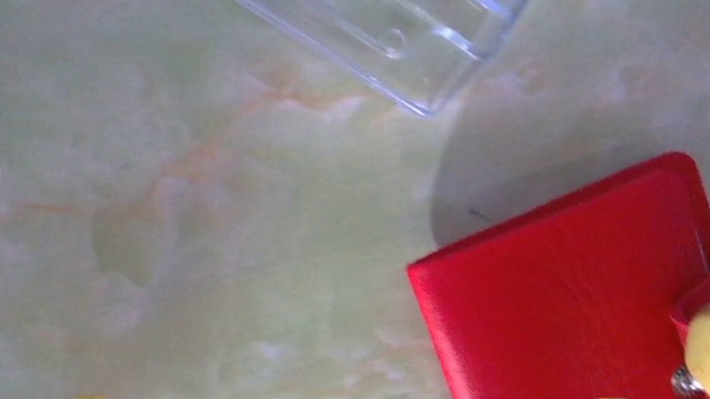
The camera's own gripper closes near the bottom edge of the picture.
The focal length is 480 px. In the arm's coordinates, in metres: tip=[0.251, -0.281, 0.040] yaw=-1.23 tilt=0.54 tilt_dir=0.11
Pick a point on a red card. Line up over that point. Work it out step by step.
Red card: pixel (544, 307)
Going straight down, the gripper lands at: (334, 361)
Error right in the picture ≈ 0.049 m
Error up in the picture ≈ 0.016 m
Picture right, in the arm's axes = (cos(yaw), sin(yaw)) = (cos(-1.23), sin(-1.23)) = (0.334, -0.942)
Picture up, in the arm's axes = (-sin(yaw), cos(yaw)) = (0.942, 0.334)
Move = error right · picture right + error up · picture up = 0.049 · (0.334, -0.942) + 0.016 · (0.942, 0.334) = (0.031, -0.041) m
Target = tip + move = (0.251, -0.281) + (0.031, -0.041) = (0.282, -0.322) m
Length of the move = √(0.031² + (-0.041)²) = 0.051 m
Lined up before the move (within 0.02 m)? 0.051 ≥ 0.02, so no
